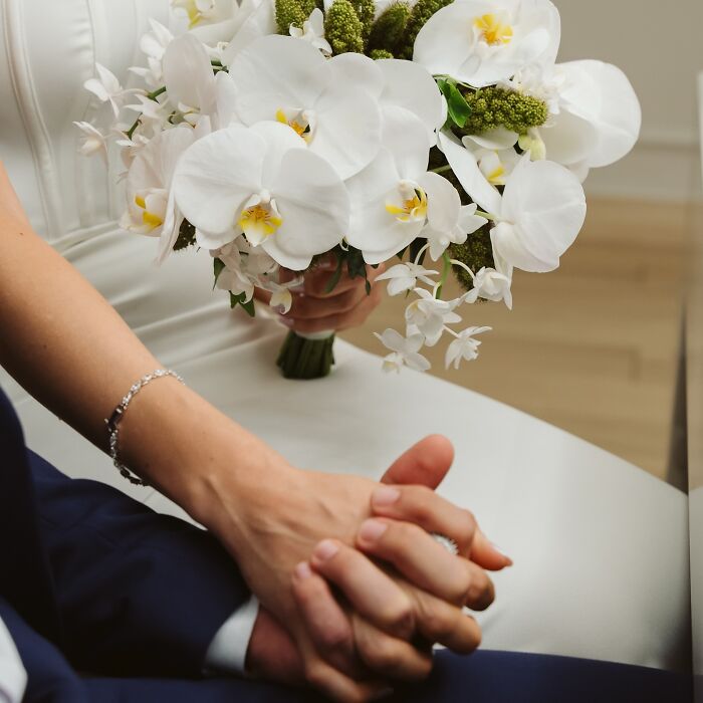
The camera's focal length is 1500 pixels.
> In terms of distance from the camera, by what margin does the bouquet stem wrap located at (306, 356) exceed the silver bracelet located at (120, 416)? Answer in a sentence.
The depth of the bouquet stem wrap located at (306, 356) minus the depth of the silver bracelet located at (120, 416) comes out to 10.3 inches.
> Seen from the camera, which is farther off, point (320, 41) or point (511, 518)? Answer in a sentence.
Between point (320, 41) and point (511, 518), the greater distance from the camera belongs to point (511, 518).
> What's the z-distance of the white dress shirt cuff located at (233, 641) from the camera? Answer in a sentence.
The depth of the white dress shirt cuff located at (233, 641) is 30.9 inches.
> Along the viewing direction, how far away is point (51, 268)? Answer in a sentence.
In this image, the depth of point (51, 268) is roughly 33.7 inches.
